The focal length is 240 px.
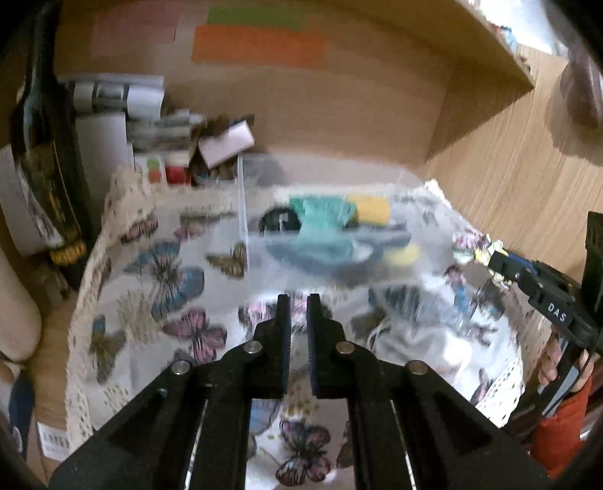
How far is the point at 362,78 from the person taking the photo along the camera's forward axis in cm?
33.3

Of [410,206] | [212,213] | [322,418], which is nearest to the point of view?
[322,418]

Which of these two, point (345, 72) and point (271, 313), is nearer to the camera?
point (271, 313)

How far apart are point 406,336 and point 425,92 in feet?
1.608

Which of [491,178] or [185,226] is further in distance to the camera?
[491,178]

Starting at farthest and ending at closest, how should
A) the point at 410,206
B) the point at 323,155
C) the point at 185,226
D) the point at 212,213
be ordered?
the point at 323,155 > the point at 410,206 > the point at 212,213 > the point at 185,226

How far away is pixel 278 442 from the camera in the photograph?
112 mm

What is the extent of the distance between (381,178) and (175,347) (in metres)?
0.353

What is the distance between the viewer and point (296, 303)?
0.209 meters

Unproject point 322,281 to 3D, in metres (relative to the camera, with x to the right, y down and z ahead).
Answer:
(0.020, 0.034, 0.220)

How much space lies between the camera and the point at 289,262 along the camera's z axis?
18.8 centimetres

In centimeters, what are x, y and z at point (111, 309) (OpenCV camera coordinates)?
(-17.4, 6.0, 15.8)

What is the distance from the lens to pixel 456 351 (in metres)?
0.127

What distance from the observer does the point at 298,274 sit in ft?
0.668

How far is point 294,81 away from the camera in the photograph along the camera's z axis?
0.311 m

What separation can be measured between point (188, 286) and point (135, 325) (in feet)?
0.214

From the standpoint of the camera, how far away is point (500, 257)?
0.166m

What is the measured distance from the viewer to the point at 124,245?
0.212 metres

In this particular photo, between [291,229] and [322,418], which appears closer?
[322,418]

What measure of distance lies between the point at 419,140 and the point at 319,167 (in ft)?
1.055

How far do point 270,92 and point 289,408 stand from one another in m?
0.398

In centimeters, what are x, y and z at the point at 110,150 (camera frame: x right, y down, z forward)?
(-20.6, -10.1, 17.6)

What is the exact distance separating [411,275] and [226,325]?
0.209 metres
